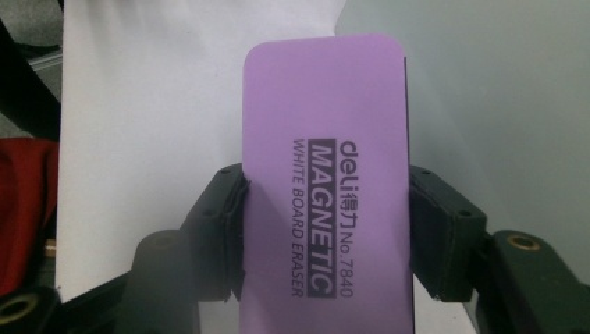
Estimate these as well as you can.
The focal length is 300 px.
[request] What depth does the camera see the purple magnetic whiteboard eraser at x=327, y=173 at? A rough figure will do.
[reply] Roughly 3 in.
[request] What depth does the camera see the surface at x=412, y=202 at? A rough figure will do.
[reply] Roughly 3 in.
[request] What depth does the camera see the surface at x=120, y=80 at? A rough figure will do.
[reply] Roughly 8 in.
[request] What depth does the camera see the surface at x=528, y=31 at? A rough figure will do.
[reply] Roughly 4 in.
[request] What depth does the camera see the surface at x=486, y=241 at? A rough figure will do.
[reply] Roughly 3 in.
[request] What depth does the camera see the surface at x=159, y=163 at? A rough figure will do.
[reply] Roughly 7 in.
